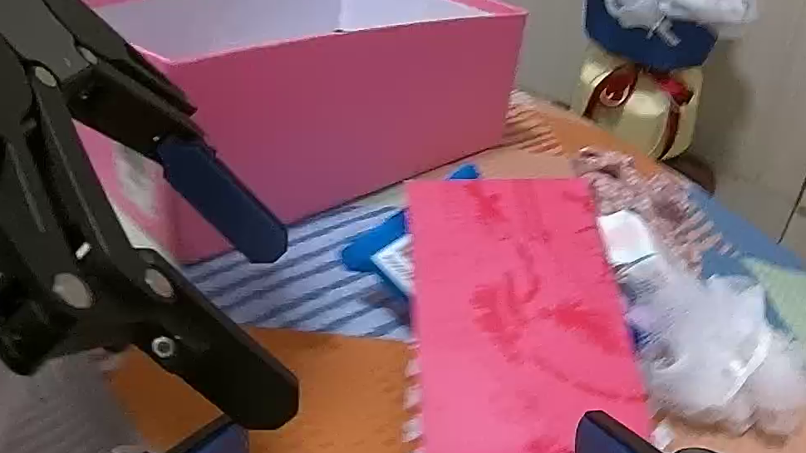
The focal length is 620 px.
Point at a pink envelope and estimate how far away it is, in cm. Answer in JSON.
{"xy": [513, 355], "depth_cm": 24.0}
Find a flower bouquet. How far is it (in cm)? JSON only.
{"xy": [659, 14], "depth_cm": 69.8}
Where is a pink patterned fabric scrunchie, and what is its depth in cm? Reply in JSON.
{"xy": [626, 184], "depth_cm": 35.1}
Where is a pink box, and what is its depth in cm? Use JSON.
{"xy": [326, 97], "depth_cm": 31.8}
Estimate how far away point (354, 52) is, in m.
0.32
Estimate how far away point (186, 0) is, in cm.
42.2
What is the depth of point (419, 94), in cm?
37.5
